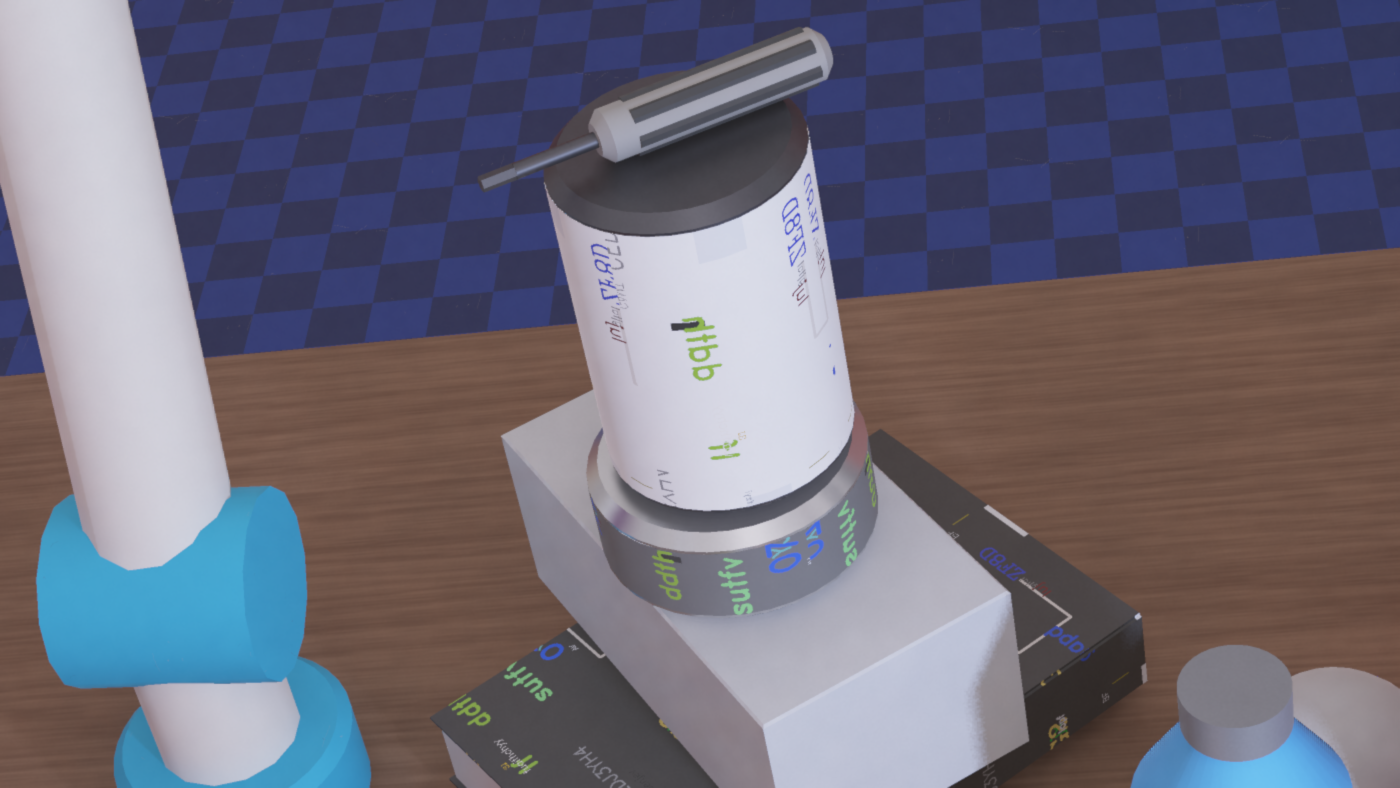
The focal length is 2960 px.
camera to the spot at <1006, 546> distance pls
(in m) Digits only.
0.973
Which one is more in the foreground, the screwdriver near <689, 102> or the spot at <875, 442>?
screwdriver near <689, 102>
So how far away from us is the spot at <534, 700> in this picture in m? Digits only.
0.954
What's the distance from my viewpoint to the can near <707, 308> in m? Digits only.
0.804
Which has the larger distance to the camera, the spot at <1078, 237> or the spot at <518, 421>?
spot at <1078, 237>
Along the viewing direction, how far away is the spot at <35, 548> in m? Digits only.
1.114
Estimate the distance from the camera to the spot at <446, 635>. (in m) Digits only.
1.043
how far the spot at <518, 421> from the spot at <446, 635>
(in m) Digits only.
0.113
